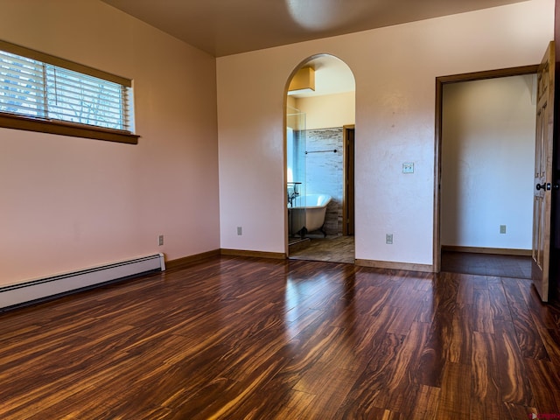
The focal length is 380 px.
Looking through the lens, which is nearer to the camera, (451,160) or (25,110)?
(25,110)

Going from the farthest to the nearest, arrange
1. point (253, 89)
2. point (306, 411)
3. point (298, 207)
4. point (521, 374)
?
1. point (298, 207)
2. point (253, 89)
3. point (521, 374)
4. point (306, 411)

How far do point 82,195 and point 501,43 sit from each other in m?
4.05

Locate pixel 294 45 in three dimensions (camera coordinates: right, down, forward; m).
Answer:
(0.17, -1.93, 4.44)

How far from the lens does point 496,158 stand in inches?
190

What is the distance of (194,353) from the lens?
1984 mm

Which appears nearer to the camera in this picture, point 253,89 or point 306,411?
point 306,411

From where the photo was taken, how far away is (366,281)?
3516 mm

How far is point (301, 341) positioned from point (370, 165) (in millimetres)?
2518

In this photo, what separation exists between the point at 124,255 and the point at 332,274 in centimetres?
205

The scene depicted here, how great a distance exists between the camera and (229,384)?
166 centimetres

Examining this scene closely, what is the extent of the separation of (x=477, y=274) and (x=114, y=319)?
3298 millimetres

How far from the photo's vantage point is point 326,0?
3.33 m

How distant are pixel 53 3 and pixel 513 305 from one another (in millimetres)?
4192

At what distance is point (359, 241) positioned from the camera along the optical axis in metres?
4.24

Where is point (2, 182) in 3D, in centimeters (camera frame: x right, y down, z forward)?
(-198, -20, 270)

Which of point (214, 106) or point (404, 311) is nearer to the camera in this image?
point (404, 311)

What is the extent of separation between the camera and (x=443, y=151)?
5145mm

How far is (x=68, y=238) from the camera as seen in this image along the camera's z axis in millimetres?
3148

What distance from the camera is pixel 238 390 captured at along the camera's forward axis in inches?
63.3

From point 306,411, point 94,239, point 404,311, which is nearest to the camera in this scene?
point 306,411

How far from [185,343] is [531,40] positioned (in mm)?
3870

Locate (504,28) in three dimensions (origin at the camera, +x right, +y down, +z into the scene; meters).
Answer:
(2.09, -1.69, 3.53)
